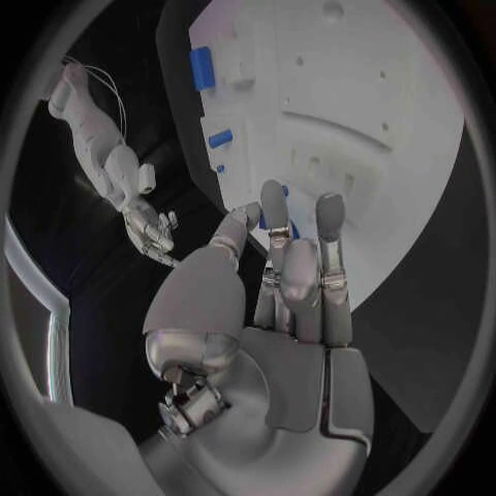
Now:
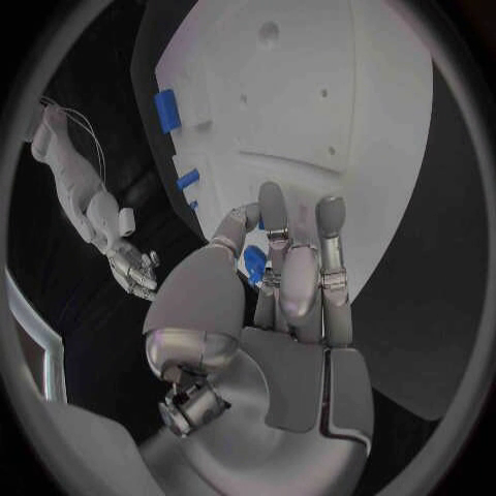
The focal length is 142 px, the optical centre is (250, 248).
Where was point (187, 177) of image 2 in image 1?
[218, 137]
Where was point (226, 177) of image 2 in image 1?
[264, 139]
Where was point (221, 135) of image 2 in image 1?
[264, 95]
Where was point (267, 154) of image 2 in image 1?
[317, 118]
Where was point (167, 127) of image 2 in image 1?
[201, 85]
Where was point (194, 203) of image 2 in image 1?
[221, 167]
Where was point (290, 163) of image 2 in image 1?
[341, 132]
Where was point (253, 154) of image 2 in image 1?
[300, 117]
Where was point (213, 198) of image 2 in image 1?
[245, 162]
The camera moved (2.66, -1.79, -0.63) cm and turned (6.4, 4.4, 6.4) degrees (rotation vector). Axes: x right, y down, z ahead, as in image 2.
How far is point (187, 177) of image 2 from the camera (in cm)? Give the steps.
In image 1: (218, 137)
Lens distortion: too large to triangulate
Depth ≈ 20.3 cm
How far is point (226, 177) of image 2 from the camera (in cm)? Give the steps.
In image 1: (264, 139)
Lens distortion: too large to triangulate
Depth ≈ 18.7 cm
